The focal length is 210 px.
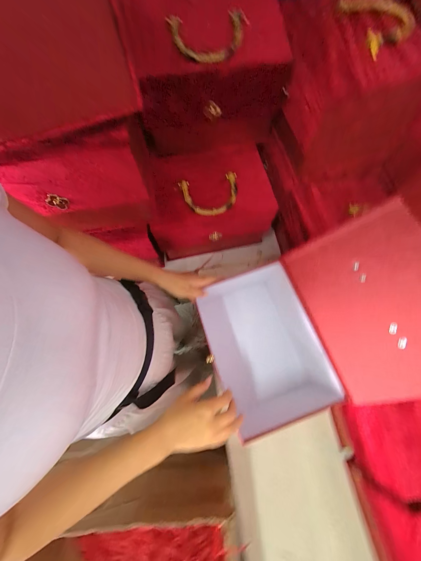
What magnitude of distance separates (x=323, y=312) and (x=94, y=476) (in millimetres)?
445

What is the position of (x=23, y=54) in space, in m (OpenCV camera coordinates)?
(-0.287, -0.346, 0.315)

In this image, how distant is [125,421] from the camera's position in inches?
14.60

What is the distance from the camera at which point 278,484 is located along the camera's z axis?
1.528 feet

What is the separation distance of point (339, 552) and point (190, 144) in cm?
98.8

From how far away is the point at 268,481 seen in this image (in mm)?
466

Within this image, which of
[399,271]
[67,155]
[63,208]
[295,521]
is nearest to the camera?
[67,155]

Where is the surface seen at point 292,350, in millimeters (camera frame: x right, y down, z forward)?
(217, 185, 545)

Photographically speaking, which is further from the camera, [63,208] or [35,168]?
[63,208]

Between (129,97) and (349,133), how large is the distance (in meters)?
0.40

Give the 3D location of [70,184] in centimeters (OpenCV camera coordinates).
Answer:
(-22.6, -15.4, 33.1)

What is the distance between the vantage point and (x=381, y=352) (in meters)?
0.34

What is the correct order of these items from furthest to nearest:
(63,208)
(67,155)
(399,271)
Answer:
(63,208), (399,271), (67,155)

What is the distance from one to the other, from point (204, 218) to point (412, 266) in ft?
1.26

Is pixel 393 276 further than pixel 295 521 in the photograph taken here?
No

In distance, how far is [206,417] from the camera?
1.043 feet

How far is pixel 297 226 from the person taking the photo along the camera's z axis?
587 millimetres

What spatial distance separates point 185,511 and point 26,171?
579 millimetres

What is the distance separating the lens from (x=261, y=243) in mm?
661

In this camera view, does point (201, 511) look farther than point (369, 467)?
No

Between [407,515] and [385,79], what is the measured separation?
718 millimetres

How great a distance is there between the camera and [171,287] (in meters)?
0.40

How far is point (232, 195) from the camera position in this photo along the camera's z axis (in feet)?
1.59
